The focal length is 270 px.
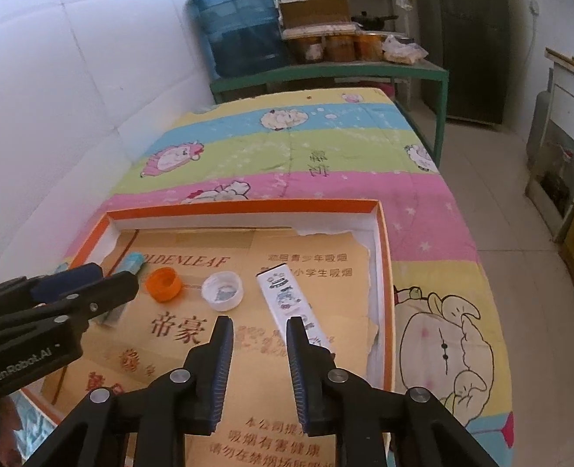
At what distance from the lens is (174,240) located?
0.259 m

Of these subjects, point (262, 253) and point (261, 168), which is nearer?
point (262, 253)

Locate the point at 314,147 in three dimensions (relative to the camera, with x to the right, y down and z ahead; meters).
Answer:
(0.039, -0.119, 0.359)

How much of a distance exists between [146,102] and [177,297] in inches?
19.94

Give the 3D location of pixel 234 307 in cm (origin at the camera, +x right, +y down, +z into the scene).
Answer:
(-3.8, 5.5, 19.0)

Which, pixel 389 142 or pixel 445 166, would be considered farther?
pixel 445 166

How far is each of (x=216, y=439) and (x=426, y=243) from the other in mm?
222

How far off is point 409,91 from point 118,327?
6.880 feet

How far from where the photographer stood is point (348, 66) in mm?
725

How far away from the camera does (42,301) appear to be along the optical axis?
12.1cm

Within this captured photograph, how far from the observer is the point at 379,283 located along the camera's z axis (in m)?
0.182

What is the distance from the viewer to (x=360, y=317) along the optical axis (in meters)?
0.175

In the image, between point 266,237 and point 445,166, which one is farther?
point 445,166

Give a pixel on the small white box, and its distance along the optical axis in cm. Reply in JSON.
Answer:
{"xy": [292, 301], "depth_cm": 17.7}

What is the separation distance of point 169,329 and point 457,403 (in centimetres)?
21.5

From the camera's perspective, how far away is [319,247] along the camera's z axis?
224 mm

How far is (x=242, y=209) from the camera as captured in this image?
241 millimetres

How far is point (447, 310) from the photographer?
0.556 ft

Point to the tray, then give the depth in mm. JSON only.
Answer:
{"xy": [382, 261], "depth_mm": 180}
